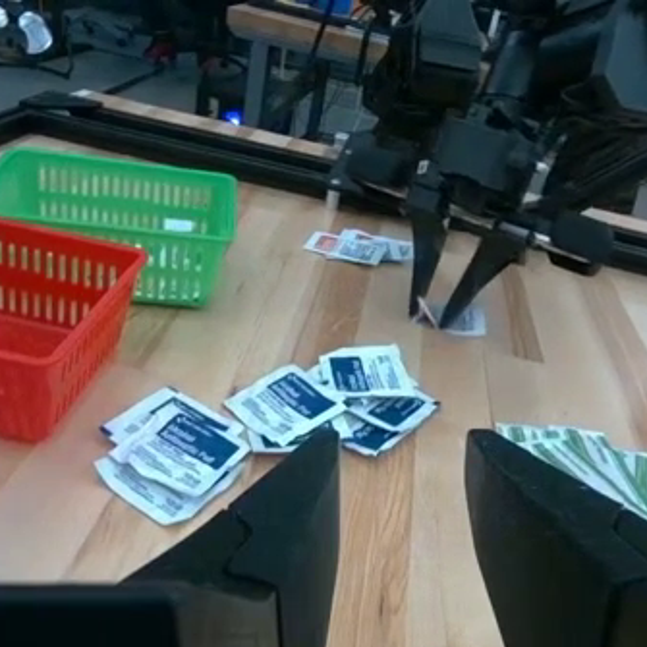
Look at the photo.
1. how far left or right do the fingers have to go to be in line with the white packet at pixel (180,452)
[centimetres] Number only. Count right as positive.
-9.0
2. To center the green basket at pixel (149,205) on the gripper's axis, what sideways and vertical motion is required? [centimetres] Number only. Use signs: + is right and down.
(-15.9, -0.1)
3. Along the approach vector, what's the offset from the TCP to the white packet at pixel (180,452)? [centimetres] Number only.
16.3
